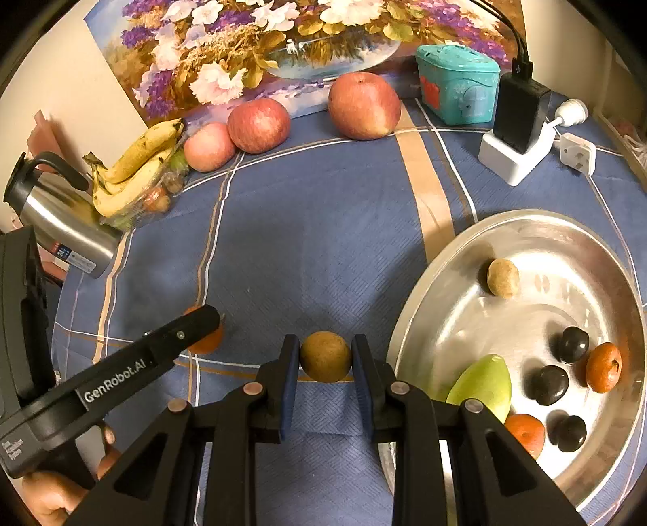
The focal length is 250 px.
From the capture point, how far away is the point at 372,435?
0.066m

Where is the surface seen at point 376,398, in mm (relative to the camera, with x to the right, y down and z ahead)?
(18, 40, 74)

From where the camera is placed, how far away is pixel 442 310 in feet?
0.455

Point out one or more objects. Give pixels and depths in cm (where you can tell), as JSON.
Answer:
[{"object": "teal tin", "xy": [457, 83]}, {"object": "floral painting", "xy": [259, 45]}, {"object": "charger", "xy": [520, 134]}, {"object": "blue plaid tablecloth", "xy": [324, 227], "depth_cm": 19.8}, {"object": "steel thermos", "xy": [61, 215]}]

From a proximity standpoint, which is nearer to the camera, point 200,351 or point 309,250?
point 200,351

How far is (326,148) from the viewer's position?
0.785 feet

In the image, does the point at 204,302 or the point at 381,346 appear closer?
the point at 381,346

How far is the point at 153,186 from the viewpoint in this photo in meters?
0.250

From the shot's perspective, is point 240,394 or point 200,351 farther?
point 200,351

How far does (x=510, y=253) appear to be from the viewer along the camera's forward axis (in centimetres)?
13.6

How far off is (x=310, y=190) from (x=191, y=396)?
8.46 inches

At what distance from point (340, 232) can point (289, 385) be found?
0.132m

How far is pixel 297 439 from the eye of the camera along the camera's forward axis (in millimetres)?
142

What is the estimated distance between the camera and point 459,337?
0.138 m

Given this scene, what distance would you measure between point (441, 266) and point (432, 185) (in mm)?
90

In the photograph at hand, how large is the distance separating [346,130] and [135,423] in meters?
0.391

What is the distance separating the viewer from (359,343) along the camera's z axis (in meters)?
0.110

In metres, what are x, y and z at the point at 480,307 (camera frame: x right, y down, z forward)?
(0.105, 0.020, 0.140)
